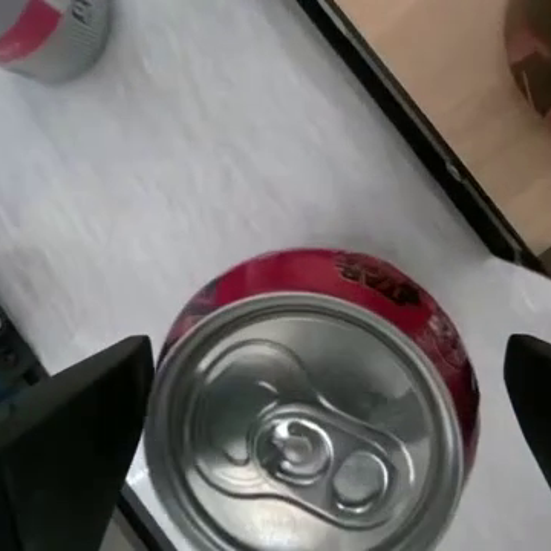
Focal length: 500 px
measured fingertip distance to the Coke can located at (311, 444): 1 in
